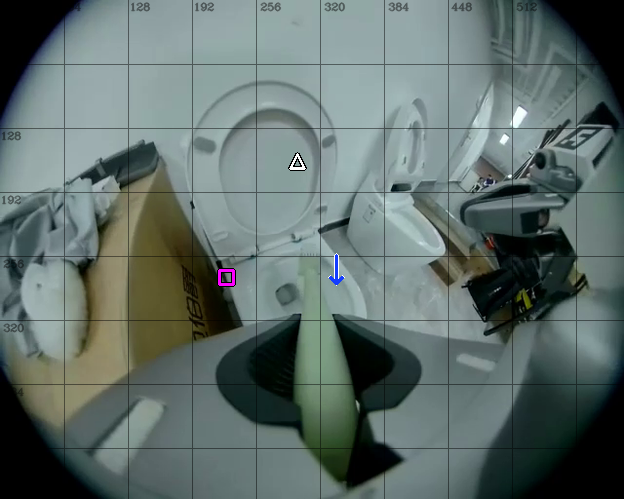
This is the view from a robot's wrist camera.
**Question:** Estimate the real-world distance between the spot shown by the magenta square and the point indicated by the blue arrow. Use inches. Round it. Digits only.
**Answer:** 14

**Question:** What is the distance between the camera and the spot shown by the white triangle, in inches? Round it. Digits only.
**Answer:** 13

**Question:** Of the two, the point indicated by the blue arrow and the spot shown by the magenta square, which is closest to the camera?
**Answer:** spot shown by the magenta square

